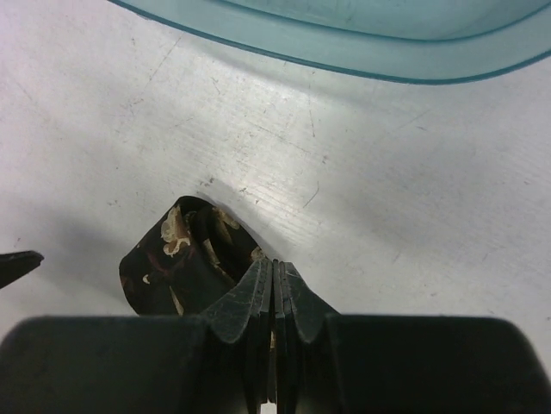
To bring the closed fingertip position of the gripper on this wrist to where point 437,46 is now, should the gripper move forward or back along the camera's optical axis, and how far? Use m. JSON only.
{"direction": "back", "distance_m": 0.024}

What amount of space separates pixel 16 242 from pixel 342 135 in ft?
0.917

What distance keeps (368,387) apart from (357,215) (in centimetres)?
19.8

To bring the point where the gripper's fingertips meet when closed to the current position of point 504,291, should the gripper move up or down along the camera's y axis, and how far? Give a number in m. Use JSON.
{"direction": "down", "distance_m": 0.036}

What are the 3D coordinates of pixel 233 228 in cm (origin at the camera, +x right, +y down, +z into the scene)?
(-2.7, 1.5, 22.6)

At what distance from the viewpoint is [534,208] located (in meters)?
0.198

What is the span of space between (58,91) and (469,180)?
0.918 ft

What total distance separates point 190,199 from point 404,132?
0.136 meters

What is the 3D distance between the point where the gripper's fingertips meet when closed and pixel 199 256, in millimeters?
55

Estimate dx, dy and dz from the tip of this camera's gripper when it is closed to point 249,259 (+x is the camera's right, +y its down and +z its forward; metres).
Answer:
(-0.013, 0.016, 0.075)

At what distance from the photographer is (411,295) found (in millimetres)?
228

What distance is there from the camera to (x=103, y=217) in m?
0.259

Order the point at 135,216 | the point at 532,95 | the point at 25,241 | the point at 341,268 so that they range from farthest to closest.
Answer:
the point at 25,241 → the point at 135,216 → the point at 341,268 → the point at 532,95

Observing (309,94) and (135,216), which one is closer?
(309,94)

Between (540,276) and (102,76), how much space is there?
31.2cm

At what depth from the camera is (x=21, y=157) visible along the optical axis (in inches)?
10.18

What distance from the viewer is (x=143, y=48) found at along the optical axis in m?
0.217

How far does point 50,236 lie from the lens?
27.4cm

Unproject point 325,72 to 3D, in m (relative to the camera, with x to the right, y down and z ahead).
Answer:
(0.030, -0.079, 0.200)

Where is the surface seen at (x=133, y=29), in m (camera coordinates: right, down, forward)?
(-0.090, -0.113, 0.215)

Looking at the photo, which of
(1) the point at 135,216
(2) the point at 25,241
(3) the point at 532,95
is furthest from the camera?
(2) the point at 25,241

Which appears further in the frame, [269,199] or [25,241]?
[25,241]

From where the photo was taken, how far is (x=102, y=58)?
0.736ft

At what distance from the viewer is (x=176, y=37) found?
21.1 cm

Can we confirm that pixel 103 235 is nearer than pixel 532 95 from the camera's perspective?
No

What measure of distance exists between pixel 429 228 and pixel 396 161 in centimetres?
4.8

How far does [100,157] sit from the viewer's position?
24.5cm
